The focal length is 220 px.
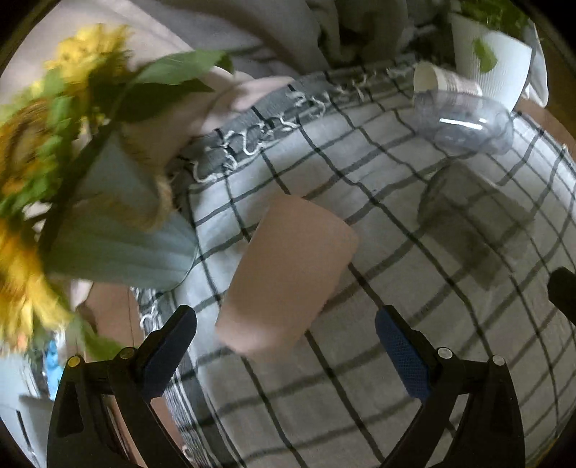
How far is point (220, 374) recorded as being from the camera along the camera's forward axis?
173 millimetres

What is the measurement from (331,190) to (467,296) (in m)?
0.165

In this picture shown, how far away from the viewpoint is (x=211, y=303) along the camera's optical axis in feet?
0.684

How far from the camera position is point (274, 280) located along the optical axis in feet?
0.449

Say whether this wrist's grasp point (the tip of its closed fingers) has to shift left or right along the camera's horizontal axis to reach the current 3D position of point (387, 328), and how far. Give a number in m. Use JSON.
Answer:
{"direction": "right", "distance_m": 0.050}

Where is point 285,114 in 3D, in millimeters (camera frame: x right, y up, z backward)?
(0, 175, -263)

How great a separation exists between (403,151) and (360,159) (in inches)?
2.08

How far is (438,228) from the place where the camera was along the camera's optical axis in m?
0.164

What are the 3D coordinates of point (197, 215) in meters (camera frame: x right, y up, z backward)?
(-0.114, 0.036, -0.268)

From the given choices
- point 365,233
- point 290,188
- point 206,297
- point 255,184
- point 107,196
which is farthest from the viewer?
point 255,184

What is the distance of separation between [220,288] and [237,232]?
0.205 feet

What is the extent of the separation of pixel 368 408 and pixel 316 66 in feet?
1.348

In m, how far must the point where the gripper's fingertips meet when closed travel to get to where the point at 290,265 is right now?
0.023

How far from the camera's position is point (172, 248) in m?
0.205

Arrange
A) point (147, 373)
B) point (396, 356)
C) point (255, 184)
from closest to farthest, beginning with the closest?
point (147, 373) < point (396, 356) < point (255, 184)

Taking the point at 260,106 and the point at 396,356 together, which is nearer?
the point at 396,356

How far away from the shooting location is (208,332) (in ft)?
0.643

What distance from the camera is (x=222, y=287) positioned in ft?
0.697

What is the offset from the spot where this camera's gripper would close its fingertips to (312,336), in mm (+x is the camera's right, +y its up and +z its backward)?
(22, -40, -36)

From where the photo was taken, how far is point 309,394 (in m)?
0.146

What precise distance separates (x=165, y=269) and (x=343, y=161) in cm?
22.3

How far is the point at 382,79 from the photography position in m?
0.256

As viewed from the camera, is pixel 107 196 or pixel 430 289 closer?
pixel 107 196

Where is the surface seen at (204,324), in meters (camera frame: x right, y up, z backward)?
(-0.081, -0.081, -0.201)

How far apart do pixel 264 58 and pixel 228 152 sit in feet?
0.574

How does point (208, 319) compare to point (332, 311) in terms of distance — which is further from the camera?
point (208, 319)

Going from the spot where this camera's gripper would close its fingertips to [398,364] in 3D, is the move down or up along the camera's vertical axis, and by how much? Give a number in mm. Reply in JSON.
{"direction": "down", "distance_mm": 19}
